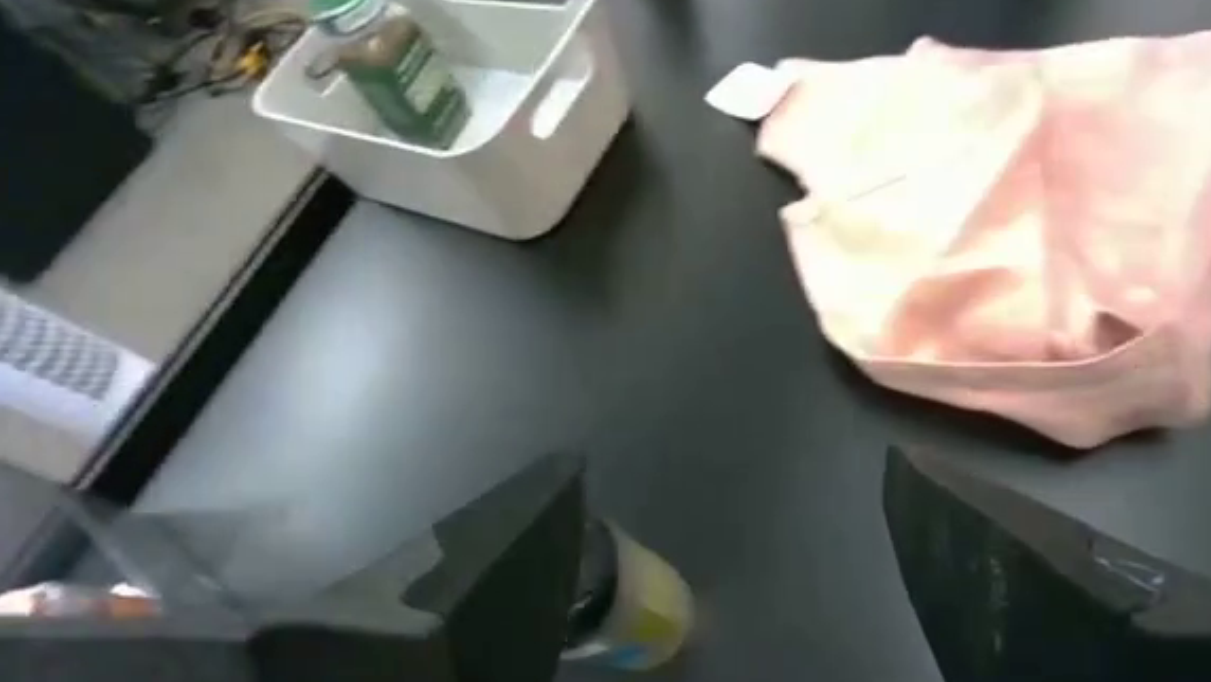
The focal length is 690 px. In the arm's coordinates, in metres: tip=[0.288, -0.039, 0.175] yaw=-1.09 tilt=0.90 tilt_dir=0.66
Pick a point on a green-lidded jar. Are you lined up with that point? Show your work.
Green-lidded jar: pixel (388, 58)
Where the gripper would land if lowered straight down: (809, 634)
Offset right in the picture ≈ -0.208 m
Offset up in the picture ≈ 0.309 m
Picture right, in the arm's axes = (cos(yaw), sin(yaw)) = (cos(-1.09), sin(-1.09)) = (0.462, -0.887)
Picture up, in the arm's axes = (-sin(yaw), cos(yaw)) = (0.887, 0.462)
Move = offset right · picture right + offset up · picture up = -0.208 · (0.462, -0.887) + 0.309 · (0.887, 0.462) = (0.178, 0.327) m
Goal = tip + move = (0.288, -0.039) + (0.178, 0.327) = (0.466, 0.288) m
Distance to move = √(0.178² + 0.327²) = 0.372 m
Lined up (within 0.02 m)? 0.372 ≥ 0.02, so no
